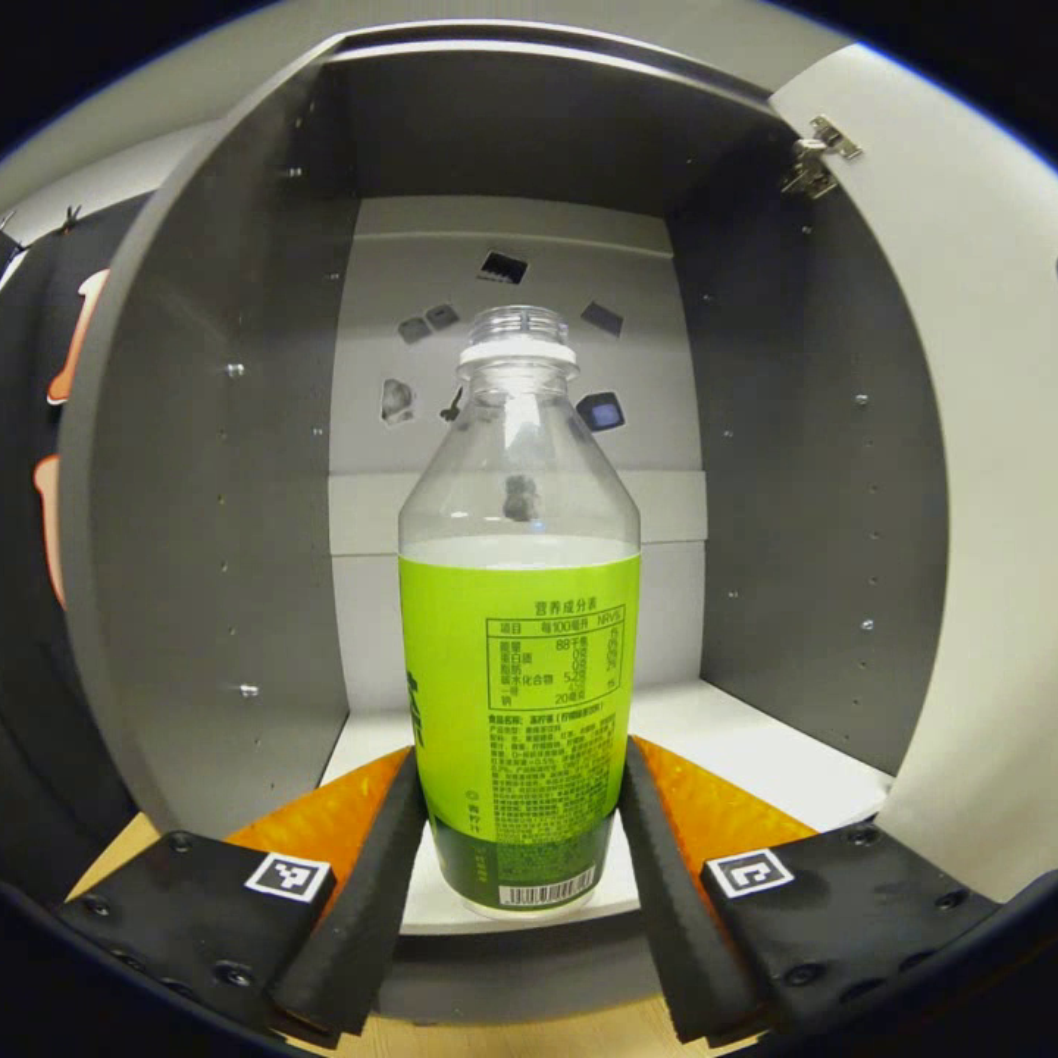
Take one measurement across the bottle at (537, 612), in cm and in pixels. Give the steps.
Physical span ≈ 5.4 cm
Edge pixels: (401, 612), (637, 612)
Span in pixels = 637 - 401 = 236 px
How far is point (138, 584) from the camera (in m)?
0.117
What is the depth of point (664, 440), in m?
0.424
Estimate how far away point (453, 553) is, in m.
0.097
